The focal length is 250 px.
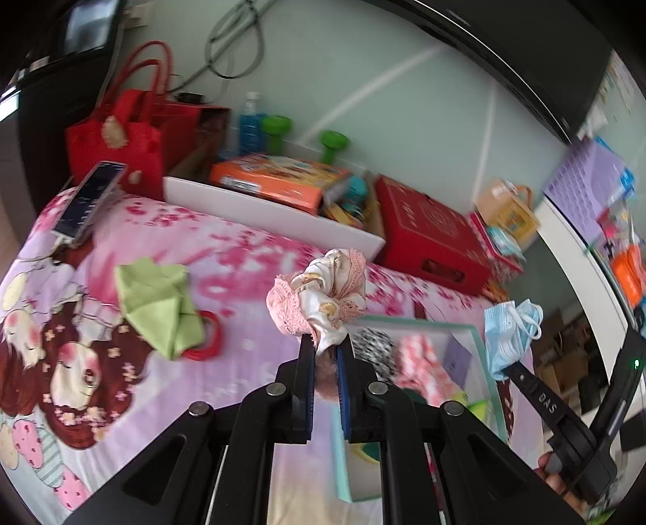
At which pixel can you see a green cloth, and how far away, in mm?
(158,307), 229 mm

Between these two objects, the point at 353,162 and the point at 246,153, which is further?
the point at 353,162

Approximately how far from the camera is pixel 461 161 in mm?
584

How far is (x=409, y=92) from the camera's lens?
462 millimetres

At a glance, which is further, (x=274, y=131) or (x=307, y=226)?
(x=274, y=131)

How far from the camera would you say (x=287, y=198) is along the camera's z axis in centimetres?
38.9

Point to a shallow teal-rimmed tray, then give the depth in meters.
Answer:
(477, 335), 0.384 meters

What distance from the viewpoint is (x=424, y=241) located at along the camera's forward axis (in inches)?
19.45

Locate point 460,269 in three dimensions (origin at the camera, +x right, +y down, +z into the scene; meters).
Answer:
(0.342, -0.020, 0.543)

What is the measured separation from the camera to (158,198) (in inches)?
14.53

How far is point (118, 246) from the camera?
0.266 meters

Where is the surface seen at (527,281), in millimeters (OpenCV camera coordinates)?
(1078, 17, 971)

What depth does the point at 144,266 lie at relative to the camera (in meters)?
0.268

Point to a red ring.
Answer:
(208,339)

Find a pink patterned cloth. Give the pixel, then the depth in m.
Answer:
(420, 360), 0.253 m

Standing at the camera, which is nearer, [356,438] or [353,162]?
[356,438]

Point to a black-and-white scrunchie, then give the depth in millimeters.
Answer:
(374,343), 266 millimeters

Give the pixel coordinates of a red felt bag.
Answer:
(117, 137)

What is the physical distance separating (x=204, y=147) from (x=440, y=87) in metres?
0.594

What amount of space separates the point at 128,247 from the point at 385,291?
40.7 centimetres

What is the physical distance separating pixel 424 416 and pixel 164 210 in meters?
0.433

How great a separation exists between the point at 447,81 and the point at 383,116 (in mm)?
208

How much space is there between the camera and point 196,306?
0.883 feet
